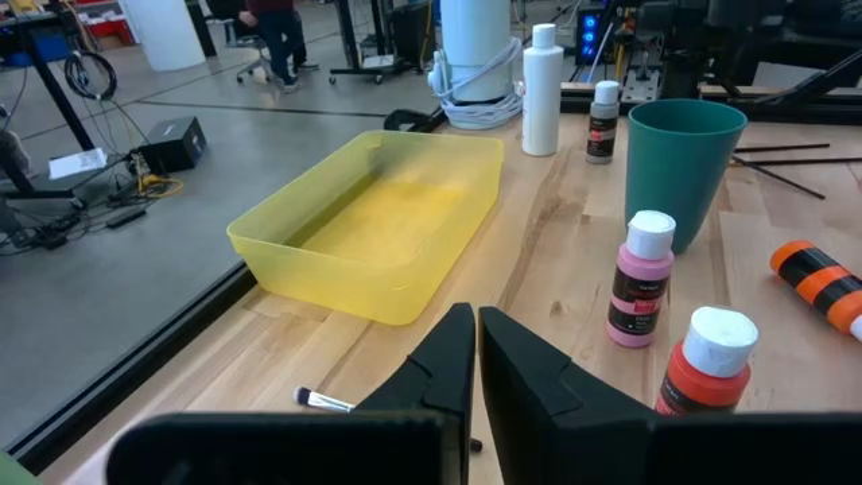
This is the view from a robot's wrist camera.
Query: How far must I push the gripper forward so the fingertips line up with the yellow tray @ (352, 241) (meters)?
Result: 0.346 m
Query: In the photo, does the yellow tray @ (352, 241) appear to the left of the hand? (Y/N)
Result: Y
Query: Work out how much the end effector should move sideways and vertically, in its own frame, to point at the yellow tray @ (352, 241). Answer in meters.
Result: left: 0.100 m, down: 0.100 m
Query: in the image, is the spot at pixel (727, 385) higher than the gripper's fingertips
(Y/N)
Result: N
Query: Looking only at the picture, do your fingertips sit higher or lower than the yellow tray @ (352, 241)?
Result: lower
